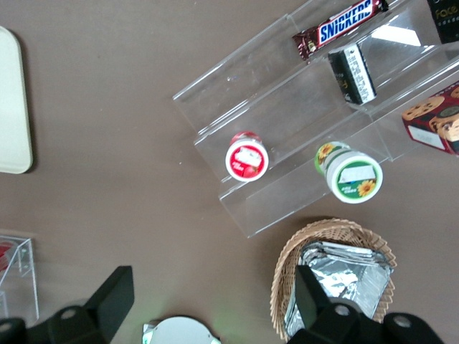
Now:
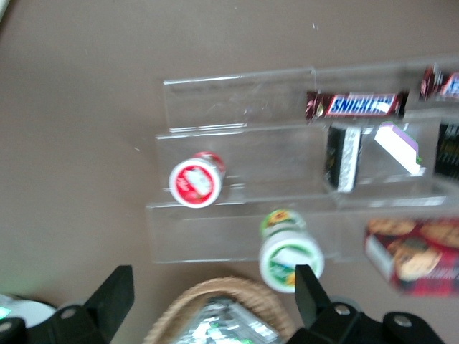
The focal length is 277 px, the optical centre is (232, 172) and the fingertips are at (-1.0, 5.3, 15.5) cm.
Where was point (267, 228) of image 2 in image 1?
[321, 163]
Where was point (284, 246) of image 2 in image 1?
[343, 168]
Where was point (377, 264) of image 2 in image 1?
[428, 141]
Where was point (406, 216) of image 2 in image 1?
[434, 91]
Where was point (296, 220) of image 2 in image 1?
[341, 145]
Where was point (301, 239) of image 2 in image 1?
[353, 155]
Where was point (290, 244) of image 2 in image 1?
[347, 163]
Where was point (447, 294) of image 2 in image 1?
out of view
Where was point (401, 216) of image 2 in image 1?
[430, 93]
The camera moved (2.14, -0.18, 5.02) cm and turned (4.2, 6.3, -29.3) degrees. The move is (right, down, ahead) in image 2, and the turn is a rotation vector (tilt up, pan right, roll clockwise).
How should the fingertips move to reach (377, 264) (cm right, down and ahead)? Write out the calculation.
In image 1: (428, 141)
Lens distortion: small, but the shift is too small to rely on once the turn is undone
Depth by eye ≈ 29.2 cm
Right of the camera ≈ 15.4 cm
Down from the camera ≈ 9.9 cm
Offset = (right, down, depth) - fingertips = (15.4, 9.9, 29.2) - (-1.0, 5.3, 15.5) = (16.4, 4.6, 13.7) cm
Would the fingertips close on that exact spot? no
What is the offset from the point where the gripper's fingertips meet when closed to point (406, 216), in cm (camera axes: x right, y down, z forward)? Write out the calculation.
In image 1: (434, 91)
Lens distortion: small
With the camera's turn undone = (434, 91) rotated by (-4.2, -6.3, 29.3) degrees = (398, 210)
Disparity in x = 398 - 406 = -8 px, too small to triangulate
Depth by eye ≈ 32.1 cm
Right of the camera ≈ 20.3 cm
Down from the camera ≈ 5.2 cm
Offset = (right, down, depth) - fingertips = (20.3, 5.2, 32.1) - (-1.0, 5.3, 15.5) = (21.3, -0.1, 16.6) cm
Would the fingertips close on that exact spot? no
